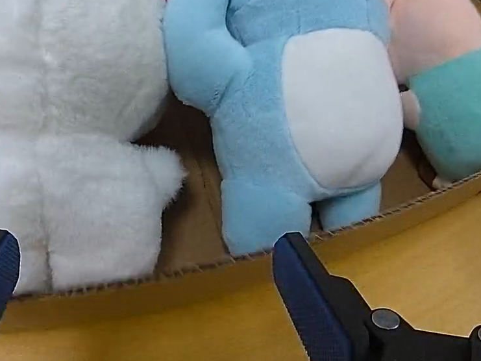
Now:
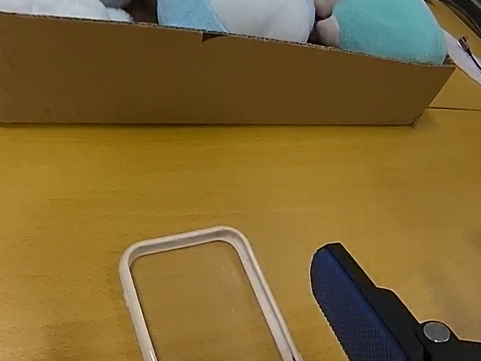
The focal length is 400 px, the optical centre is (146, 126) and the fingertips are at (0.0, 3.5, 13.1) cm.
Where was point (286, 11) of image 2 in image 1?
[387, 139]
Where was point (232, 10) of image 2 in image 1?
[329, 160]
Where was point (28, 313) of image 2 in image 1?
out of view
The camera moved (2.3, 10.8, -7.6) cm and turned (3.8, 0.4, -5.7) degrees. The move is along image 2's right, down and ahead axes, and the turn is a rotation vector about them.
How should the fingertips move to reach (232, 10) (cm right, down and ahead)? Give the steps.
In image 1: (329, 160)
Lens distortion: significant, but it mostly cancels in the depth
Corrected for the turn = (329, 160) rotated by (-3.8, -0.4, 5.7) degrees = (322, 205)
Shift in y = 205 - 10 = 195 px
Pixels from centre = 205 - 126 = 79 px
Depth = (focal length * move down - pixels from centre * move ahead) / shift = (400 * 10.8 - 79 * (-7.6)) / 195 = (4320 - (-600.4)) / 195 = 4920.4 / 195 = 25.2 cm
Right of the camera ≈ 5.7 cm
Down from the camera ≈ -7.7 cm
Offset = (right, down, depth) - fingertips = (5.7, -7.7, 25.2) - (0.0, 3.5, 13.1) = (5.7, -11.2, 12.1) cm
Between the fingers? no
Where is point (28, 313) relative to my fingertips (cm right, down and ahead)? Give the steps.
In image 1: out of view, so can't triangulate
Depth by eye ≈ 17.1 cm
Right of the camera ≈ -5.6 cm
Down from the camera ≈ 9.0 cm
Offset = (right, down, depth) - fingertips = (-5.6, 9.0, 17.1) - (0.0, 3.5, 13.1) = (-5.6, 5.5, 4.0) cm
Between the fingers? no
